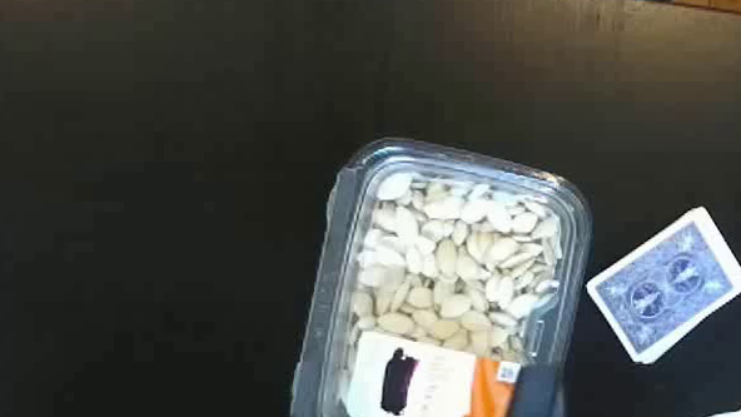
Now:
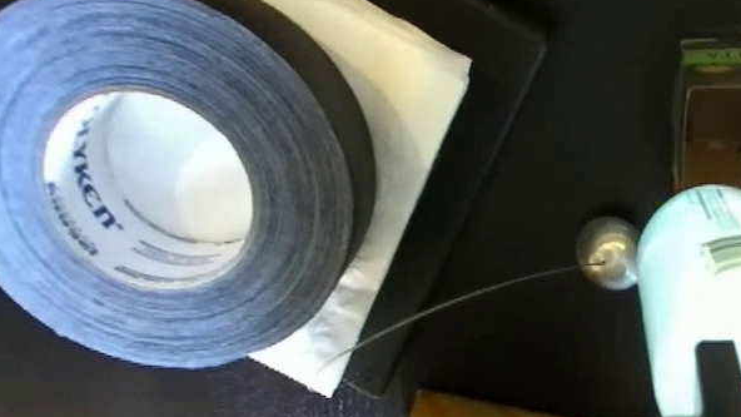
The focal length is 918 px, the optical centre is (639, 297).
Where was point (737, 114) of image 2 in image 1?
out of view
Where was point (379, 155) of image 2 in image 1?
out of view
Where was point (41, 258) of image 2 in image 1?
out of view
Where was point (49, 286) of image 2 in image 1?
out of view
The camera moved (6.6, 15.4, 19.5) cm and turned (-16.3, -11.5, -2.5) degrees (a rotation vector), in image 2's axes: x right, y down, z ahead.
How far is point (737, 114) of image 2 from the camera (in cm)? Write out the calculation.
Same point in image 1: out of view, so can't triangulate
Estimated depth ≈ 46.1 cm
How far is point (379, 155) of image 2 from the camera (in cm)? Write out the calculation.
Same point in image 1: out of view, so can't triangulate
Estimated depth ≈ 40.6 cm
